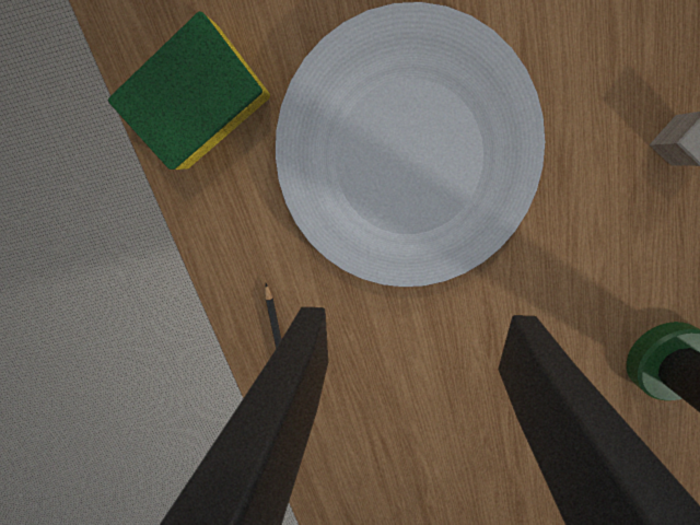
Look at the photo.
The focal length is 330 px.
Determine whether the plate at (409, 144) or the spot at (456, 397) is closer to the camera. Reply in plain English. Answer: Of the plate at (409, 144) and the spot at (456, 397), the one in front from the camera's view is the plate at (409, 144).
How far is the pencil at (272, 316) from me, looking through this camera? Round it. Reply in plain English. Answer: The estimated depth of the pencil at (272, 316) from the camera is 35 cm.
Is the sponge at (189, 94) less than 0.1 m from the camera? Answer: No.
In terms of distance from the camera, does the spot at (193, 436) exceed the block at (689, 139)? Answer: Yes.
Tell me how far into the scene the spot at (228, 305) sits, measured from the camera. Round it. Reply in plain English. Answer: Measured from the camera, the spot at (228, 305) is 36 cm away.
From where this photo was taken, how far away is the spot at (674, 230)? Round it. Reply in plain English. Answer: The range from the camera to the spot at (674, 230) is 30 cm.
